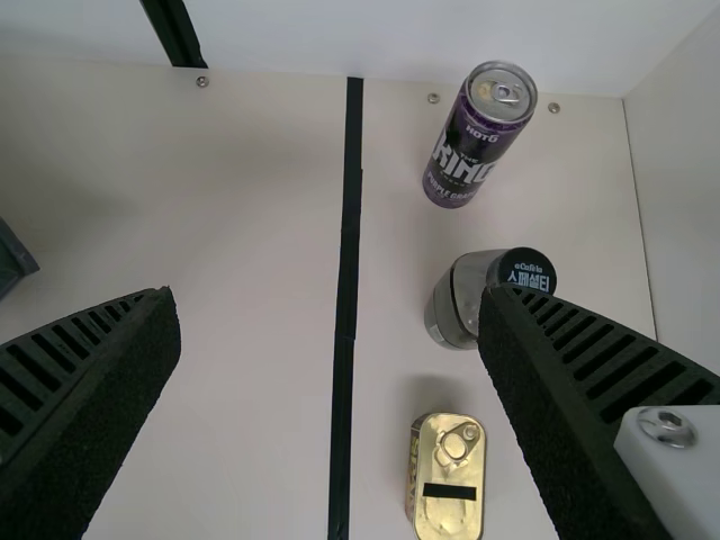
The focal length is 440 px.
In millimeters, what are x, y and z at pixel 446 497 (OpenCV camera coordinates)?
(67, 179, 344)

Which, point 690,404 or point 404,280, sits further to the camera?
point 404,280

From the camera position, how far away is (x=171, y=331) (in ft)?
0.367

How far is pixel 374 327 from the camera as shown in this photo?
0.422m

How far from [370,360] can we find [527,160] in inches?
10.91

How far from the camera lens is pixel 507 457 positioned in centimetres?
39.8

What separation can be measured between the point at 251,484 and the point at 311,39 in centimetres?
42.5

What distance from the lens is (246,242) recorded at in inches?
17.17

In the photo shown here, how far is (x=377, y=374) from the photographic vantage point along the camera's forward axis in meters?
0.410

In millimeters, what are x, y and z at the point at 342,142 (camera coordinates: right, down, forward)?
(-20, -136, 473)

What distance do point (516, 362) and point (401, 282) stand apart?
1.129ft

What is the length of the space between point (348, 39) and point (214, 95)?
0.157 meters

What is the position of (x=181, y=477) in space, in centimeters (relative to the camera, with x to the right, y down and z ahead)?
(-15.3, 17.8, 37.5)

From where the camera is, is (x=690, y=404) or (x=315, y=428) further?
(x=315, y=428)

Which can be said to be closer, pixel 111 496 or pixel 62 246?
pixel 111 496

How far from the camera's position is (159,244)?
1.410ft

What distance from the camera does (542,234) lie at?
1.508 ft

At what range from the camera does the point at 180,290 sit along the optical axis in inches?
16.49

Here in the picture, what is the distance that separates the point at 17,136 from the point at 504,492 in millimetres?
591

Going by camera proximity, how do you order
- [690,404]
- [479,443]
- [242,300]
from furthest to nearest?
[242,300] > [479,443] > [690,404]

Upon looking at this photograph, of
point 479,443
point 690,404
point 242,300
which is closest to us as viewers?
point 690,404

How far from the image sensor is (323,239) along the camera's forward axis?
44.2 centimetres

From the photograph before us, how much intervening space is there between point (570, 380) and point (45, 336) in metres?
0.099
